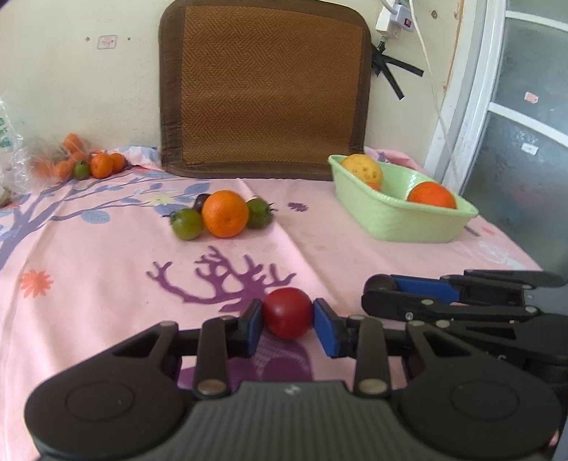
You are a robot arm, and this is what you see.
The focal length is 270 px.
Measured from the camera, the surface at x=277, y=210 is 302 millimeters away.
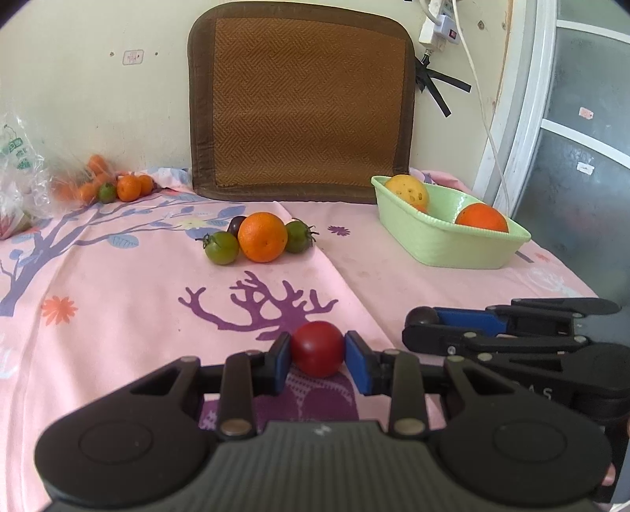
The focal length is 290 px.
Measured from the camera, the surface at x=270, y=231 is 223 millimeters away.
